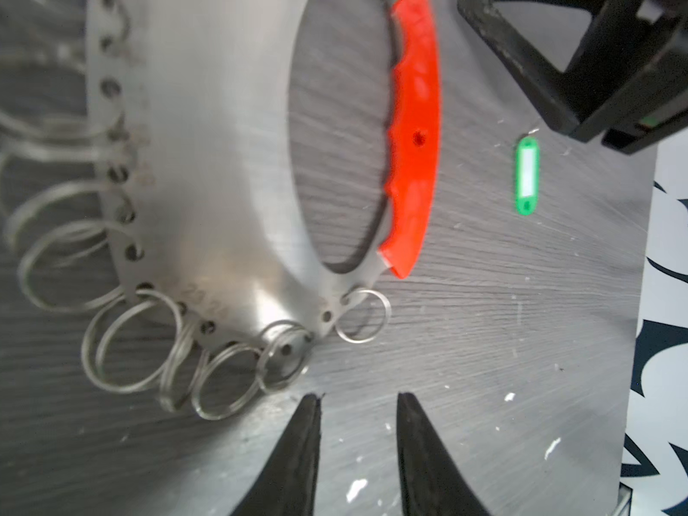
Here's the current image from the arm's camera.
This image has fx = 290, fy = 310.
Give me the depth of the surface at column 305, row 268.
11.0 centimetres.
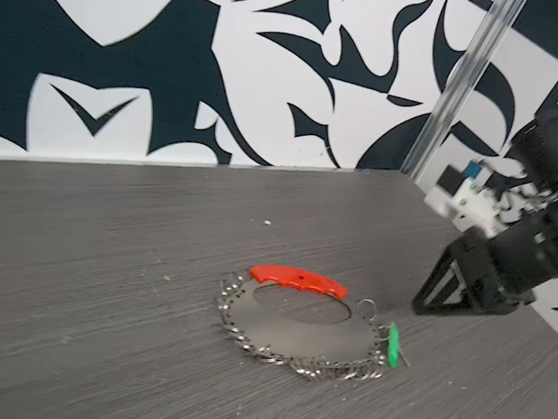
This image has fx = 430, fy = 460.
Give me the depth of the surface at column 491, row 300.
34.5 centimetres.
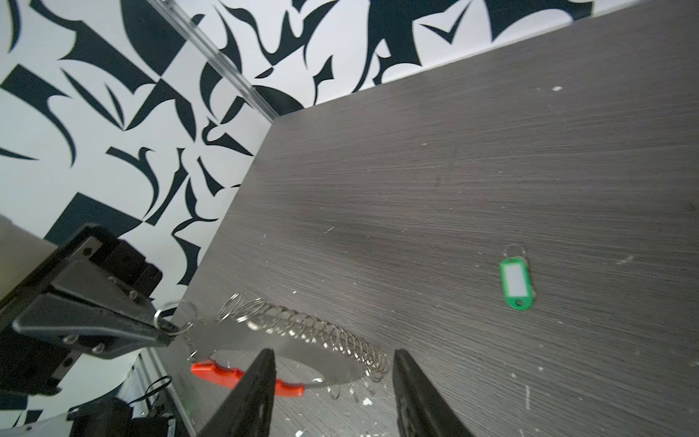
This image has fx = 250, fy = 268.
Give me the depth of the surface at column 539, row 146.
28.8 centimetres.
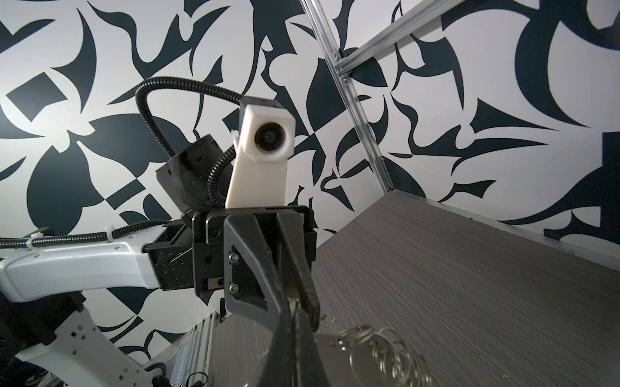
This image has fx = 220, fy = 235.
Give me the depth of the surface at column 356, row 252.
59.8 centimetres.
